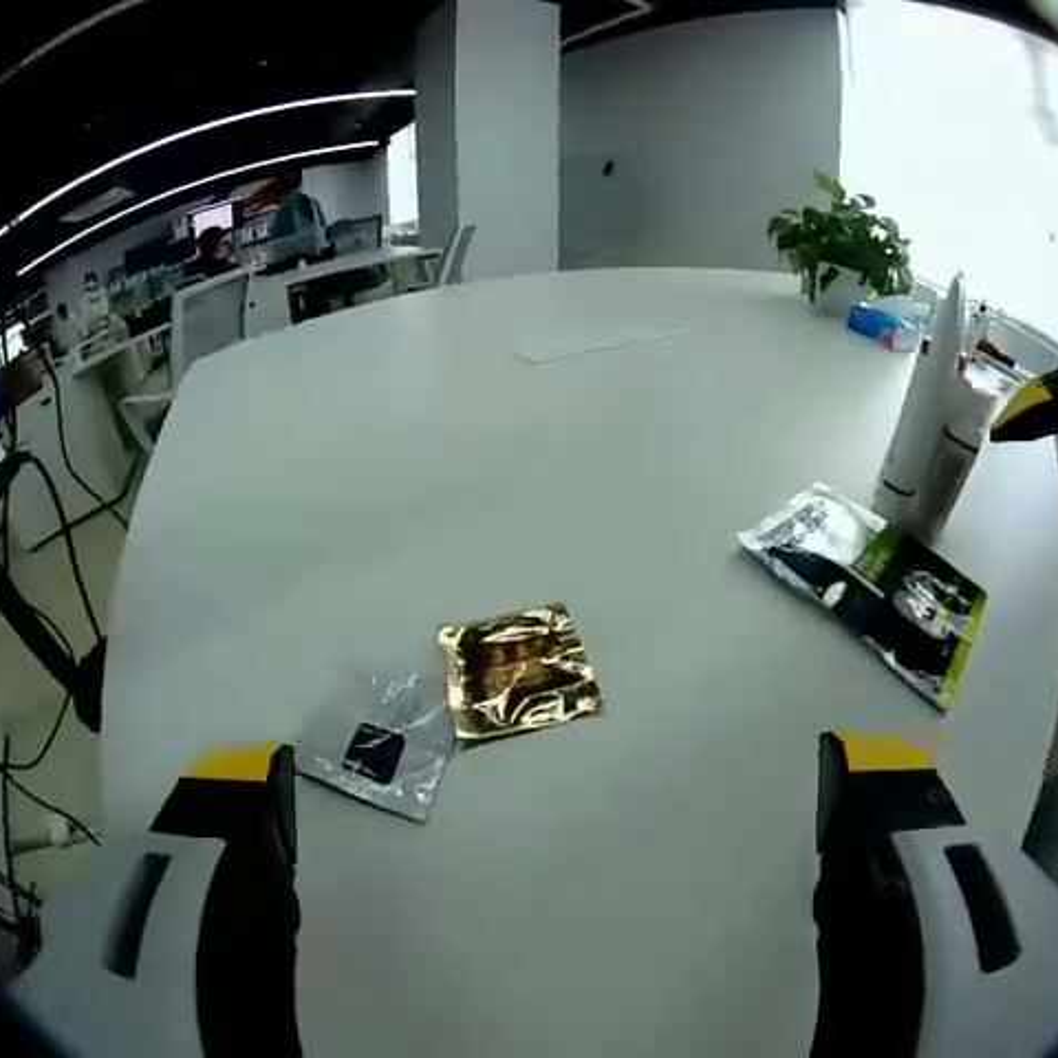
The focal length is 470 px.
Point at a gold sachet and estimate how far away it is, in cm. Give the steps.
Position in the image: (516, 673)
Edges: (446, 688), (586, 657)
Size in the image = sqrt((586 - 446)^2 + (688 - 657)^2) = 143 px
Physical size: about 6.4 cm
Distance from the camera = focal length * physical size / size in the image = 470 * 6.4 / 143 = 21.0 cm
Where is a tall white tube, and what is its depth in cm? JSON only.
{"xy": [929, 419], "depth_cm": 21.8}
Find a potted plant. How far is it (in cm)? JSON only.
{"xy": [840, 236], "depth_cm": 75.2}
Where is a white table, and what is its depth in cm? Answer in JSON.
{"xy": [505, 444], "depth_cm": 35.5}
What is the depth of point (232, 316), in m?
1.28
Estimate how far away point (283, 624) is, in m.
0.22
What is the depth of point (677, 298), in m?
0.82
